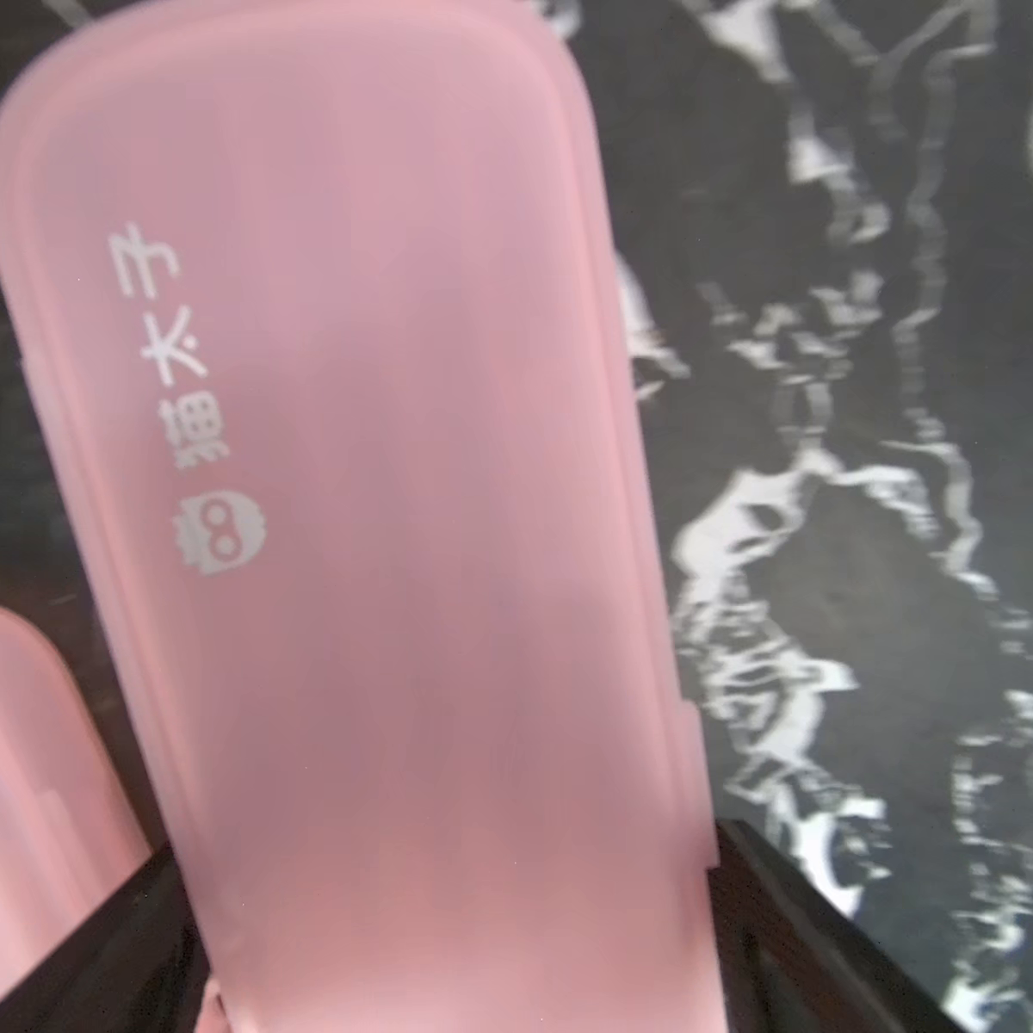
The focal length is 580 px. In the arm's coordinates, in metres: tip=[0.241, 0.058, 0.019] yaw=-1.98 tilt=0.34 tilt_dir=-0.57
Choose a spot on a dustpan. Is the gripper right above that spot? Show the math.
Dustpan: pixel (296, 224)
Where the gripper would land: (465, 807)
Offset right in the image ≈ -0.027 m
Offset up in the image ≈ 0.092 m
Image right, in the arm's axes = (cos(yaw), sin(yaw)) = (cos(-1.98), sin(-1.98)) = (-0.398, -0.917)
Image up, in the arm's axes = (-sin(yaw), cos(yaw)) = (0.917, -0.398)
Move = offset right × image right + offset up × image up = -0.027 × (-0.398, -0.917) + 0.092 × (0.917, -0.398) = (0.095, -0.012) m
Goal = tip + move = (0.241, 0.058) + (0.095, -0.012) = (0.336, 0.046) m
Length of the move = √(0.095² + (-0.012)²) = 0.096 m
Lined up (within 0.02 m)? 0.096 ≥ 0.02, so no
